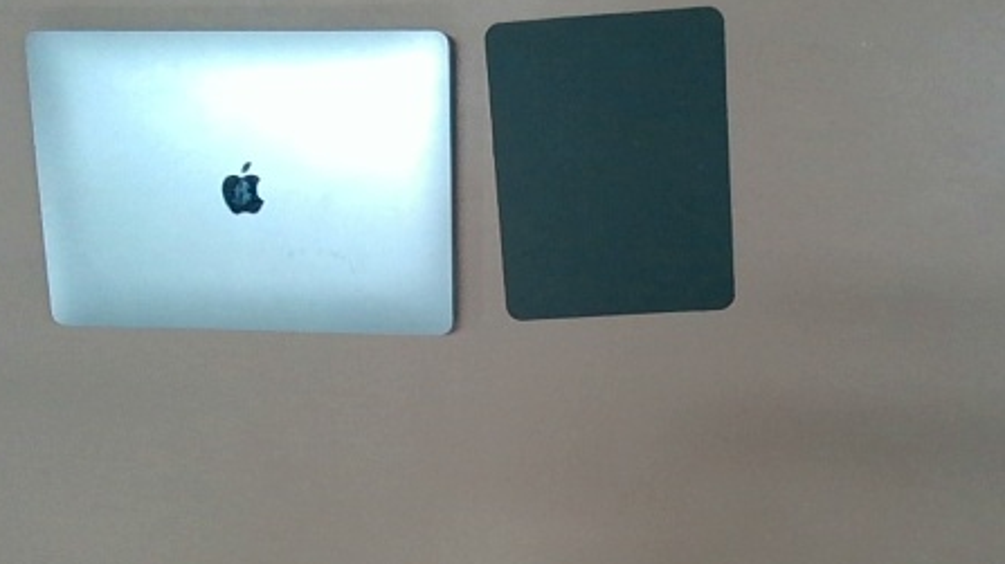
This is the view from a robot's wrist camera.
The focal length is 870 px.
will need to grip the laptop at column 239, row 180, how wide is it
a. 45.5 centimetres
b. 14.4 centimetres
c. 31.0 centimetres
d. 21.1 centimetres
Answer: d.
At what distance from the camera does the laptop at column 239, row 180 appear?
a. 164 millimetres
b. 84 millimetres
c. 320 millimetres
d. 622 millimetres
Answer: d.
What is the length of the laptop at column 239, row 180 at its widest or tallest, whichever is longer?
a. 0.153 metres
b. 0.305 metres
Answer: b.
